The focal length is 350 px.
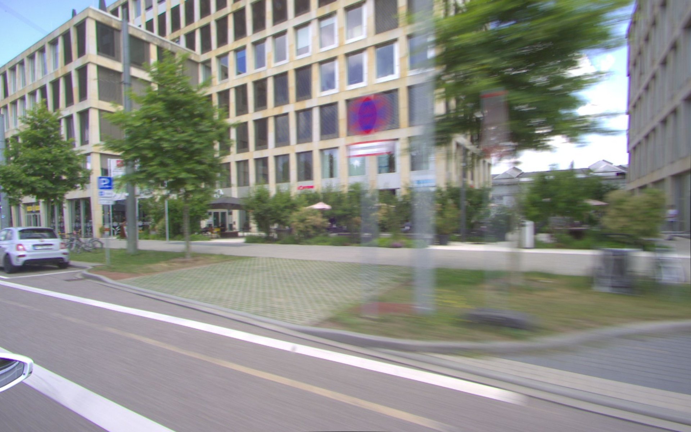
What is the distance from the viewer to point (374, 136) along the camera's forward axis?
5.05 metres

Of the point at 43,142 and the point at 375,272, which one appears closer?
the point at 375,272

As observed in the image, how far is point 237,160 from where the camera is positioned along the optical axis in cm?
3684

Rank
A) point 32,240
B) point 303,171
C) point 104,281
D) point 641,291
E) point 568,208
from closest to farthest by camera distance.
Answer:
1. point 641,291
2. point 104,281
3. point 32,240
4. point 568,208
5. point 303,171

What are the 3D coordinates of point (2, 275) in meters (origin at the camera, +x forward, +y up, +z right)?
(10.99, -1.58, -10.69)

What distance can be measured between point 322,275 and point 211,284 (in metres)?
2.85

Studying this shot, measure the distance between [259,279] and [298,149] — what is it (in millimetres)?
24773

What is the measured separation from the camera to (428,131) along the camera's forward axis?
486 cm

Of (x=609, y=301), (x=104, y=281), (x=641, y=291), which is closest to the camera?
(x=609, y=301)

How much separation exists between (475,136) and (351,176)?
2212cm

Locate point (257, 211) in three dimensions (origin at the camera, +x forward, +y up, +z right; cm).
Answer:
(1999, 61, -498)

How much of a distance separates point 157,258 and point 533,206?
16.3 metres

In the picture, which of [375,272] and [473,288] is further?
[375,272]

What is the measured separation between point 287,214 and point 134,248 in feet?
24.9

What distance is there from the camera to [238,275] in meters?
10.0

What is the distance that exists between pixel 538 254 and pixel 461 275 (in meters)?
5.85

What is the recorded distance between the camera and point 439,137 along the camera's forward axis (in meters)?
7.50

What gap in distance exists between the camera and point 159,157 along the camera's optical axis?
12.2m

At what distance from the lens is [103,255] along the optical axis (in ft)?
56.7

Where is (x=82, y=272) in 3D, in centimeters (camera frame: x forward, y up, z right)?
(1161, -158, -865)

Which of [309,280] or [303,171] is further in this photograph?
[303,171]

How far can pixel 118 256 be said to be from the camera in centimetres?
1627

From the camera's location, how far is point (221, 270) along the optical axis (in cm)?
1095
